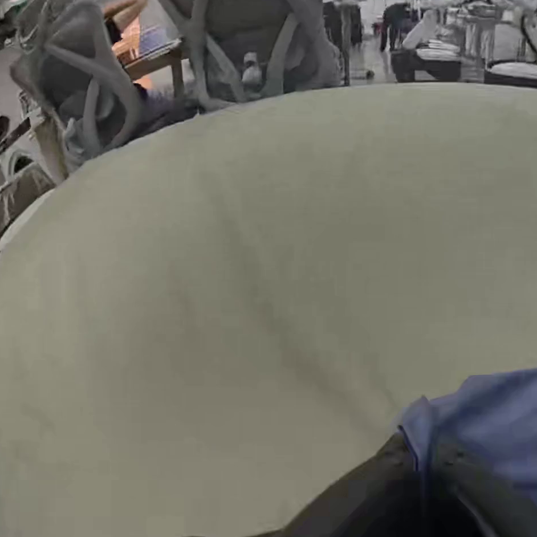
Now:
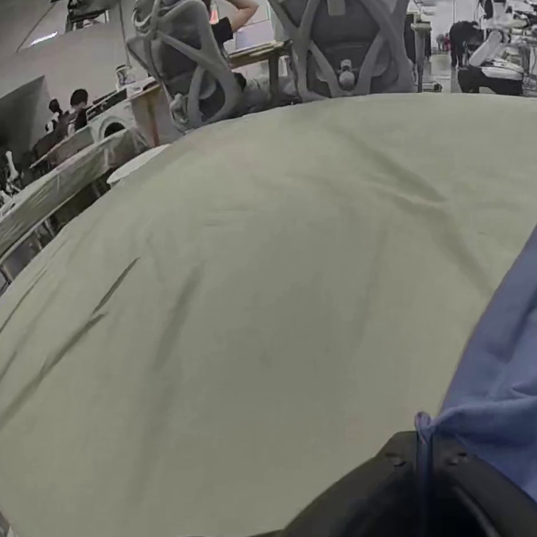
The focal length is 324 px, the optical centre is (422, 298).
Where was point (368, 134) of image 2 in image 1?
[250, 178]
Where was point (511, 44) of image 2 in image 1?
[446, 24]
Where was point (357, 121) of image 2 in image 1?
[244, 146]
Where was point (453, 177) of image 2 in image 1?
[409, 318]
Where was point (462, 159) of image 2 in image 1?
[420, 243]
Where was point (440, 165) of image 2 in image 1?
[375, 269]
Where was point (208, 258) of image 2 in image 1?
out of view
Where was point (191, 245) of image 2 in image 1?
out of view
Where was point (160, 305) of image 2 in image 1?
out of view
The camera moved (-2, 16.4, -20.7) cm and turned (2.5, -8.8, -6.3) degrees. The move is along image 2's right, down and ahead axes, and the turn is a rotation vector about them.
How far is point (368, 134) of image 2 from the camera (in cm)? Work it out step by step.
In image 1: (250, 178)
Lens distortion: too large to triangulate
Depth ≈ 52.1 cm
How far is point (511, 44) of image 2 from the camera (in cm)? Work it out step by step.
In image 1: (446, 24)
Lens distortion: too large to triangulate
Depth ≈ 284.2 cm
